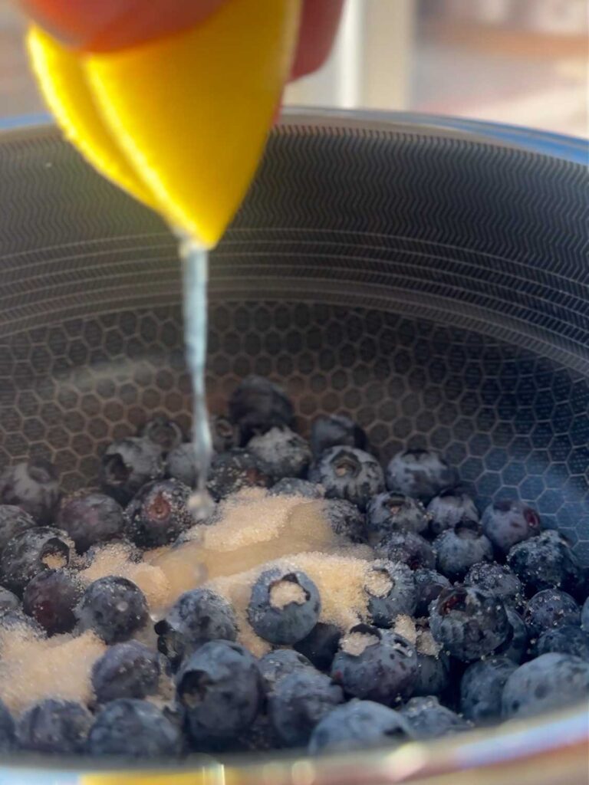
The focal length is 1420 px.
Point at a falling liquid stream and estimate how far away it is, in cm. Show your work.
Pixel: (197, 363)
Edges: (192, 238), (202, 519)
Size in the image = sqrt((202 - 192)^2 + (519 - 238)^2) = 281 px
Physical size ≈ 5.7 cm
Distance = focal length * physical size / size in the image = 1420 * 5.7 / 281 = 28.8 cm
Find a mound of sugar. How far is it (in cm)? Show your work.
Pixel: (247, 538)
Edges: (154, 565), (322, 512)
Size in the image = sqrt((322 - 154)^2 + (565 - 512)^2) = 176 px
Physical size ≈ 3.8 cm
Distance = focal length * physical size / size in the image = 1420 * 3.8 / 176 = 30.7 cm
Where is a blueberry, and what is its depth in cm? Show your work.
Pixel: (359, 728)
Edges: (311, 734), (406, 722)
Size in the image = sqrt((406 - 311)^2 + (734 - 722)^2) = 96 px
Physical size ≈ 1.6 cm
Distance = focal length * physical size / size in the image = 1420 * 1.6 / 96 = 23.7 cm
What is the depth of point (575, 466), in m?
0.312
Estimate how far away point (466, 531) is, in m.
0.304
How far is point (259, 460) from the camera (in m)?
0.329
